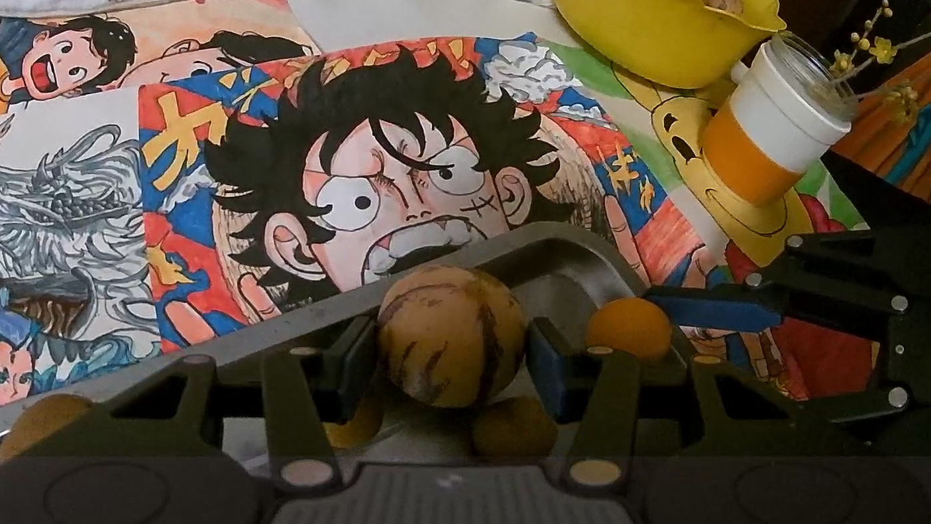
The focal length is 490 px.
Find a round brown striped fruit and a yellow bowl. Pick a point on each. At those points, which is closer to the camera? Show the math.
Round brown striped fruit: pixel (453, 333), depth ≈ 14.3 cm
Yellow bowl: pixel (637, 30), depth ≈ 31.0 cm
Depths: 14.3 < 31.0
Closer to the camera: round brown striped fruit
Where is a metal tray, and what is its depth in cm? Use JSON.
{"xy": [554, 256], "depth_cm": 22.7}
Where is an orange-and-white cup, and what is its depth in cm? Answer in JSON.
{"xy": [773, 127], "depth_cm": 26.0}
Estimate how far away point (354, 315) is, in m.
0.173
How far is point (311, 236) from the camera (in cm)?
20.5
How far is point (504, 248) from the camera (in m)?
0.215
